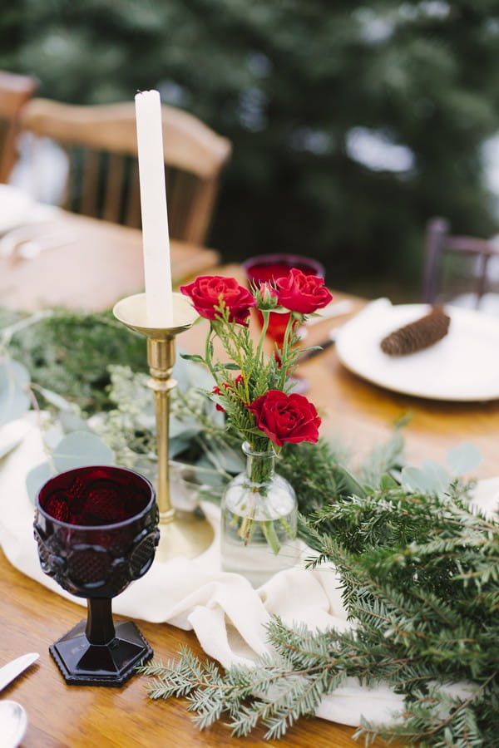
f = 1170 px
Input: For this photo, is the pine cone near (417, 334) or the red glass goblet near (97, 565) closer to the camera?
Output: the red glass goblet
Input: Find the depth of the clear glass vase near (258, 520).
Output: 85 centimeters
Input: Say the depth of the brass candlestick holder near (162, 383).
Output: 87 centimeters
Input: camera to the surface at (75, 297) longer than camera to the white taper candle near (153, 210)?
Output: yes
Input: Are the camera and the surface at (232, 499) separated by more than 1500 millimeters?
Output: no
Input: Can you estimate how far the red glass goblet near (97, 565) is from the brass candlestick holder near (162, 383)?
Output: 16 centimeters
